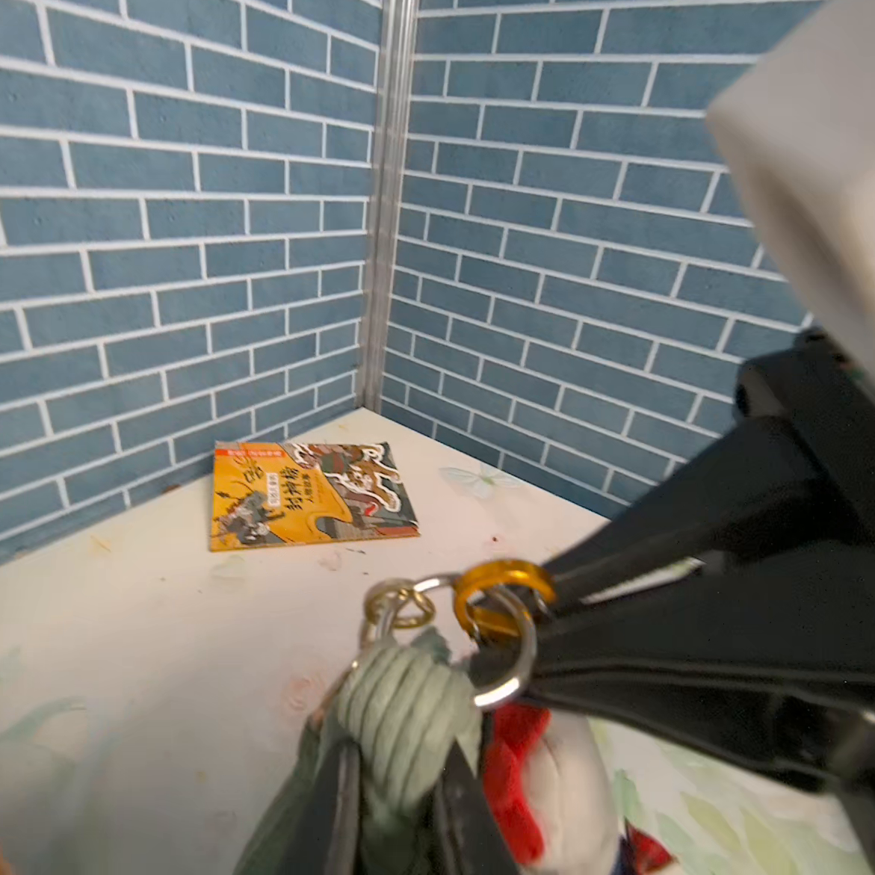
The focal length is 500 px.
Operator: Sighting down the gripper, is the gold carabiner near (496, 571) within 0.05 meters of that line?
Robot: Yes
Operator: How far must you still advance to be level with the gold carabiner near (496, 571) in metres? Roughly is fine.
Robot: 0.03
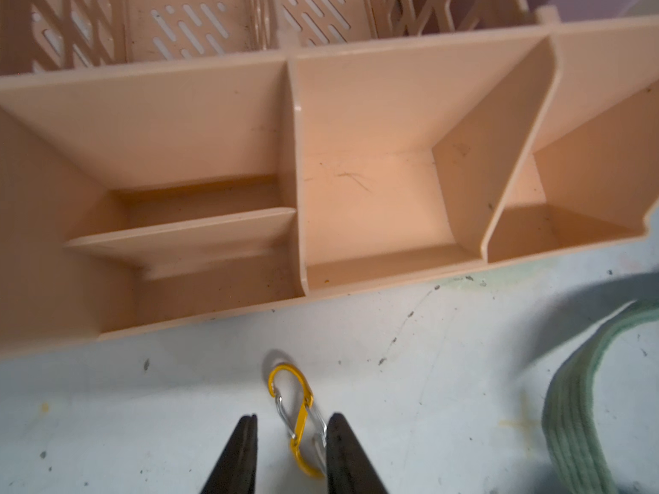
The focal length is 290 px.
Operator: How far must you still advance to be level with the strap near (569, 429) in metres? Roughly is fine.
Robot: 0.03
